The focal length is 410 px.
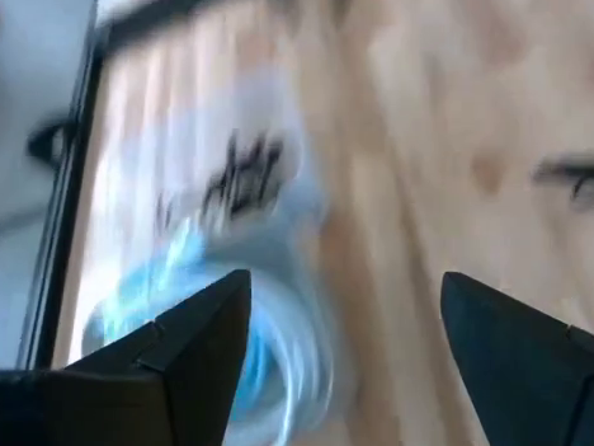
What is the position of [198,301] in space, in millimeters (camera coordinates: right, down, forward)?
(-20, 16, 85)

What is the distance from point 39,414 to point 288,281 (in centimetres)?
24.3

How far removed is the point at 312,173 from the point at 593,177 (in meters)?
0.23

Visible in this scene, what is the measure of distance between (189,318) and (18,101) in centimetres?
336.3

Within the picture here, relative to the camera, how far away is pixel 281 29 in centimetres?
51.8

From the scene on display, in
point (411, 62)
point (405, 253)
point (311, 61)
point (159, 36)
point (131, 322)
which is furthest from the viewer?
point (159, 36)

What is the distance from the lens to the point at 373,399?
29.9 cm

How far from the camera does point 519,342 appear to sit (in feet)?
0.23

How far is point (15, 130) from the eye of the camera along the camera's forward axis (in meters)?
2.63

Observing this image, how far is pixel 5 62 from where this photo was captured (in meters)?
3.11

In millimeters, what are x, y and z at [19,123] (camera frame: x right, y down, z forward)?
(-1750, -625, 2635)

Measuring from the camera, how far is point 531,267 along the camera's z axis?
11.36 inches

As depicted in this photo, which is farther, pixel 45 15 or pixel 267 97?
pixel 45 15

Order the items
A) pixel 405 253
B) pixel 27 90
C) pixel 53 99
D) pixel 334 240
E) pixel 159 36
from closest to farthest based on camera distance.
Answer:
pixel 405 253, pixel 334 240, pixel 159 36, pixel 53 99, pixel 27 90

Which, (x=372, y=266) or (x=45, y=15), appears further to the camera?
(x=45, y=15)

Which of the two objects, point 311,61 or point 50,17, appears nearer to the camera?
point 311,61

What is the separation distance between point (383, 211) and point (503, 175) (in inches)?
3.92

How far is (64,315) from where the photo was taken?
0.47 metres

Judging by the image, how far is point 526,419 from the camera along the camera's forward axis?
69mm

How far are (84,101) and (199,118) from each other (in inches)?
9.05

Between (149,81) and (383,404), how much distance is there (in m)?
0.53

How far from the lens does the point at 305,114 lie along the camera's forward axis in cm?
44.2

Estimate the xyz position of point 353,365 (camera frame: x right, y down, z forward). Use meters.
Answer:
(0.043, 0.108, 0.308)
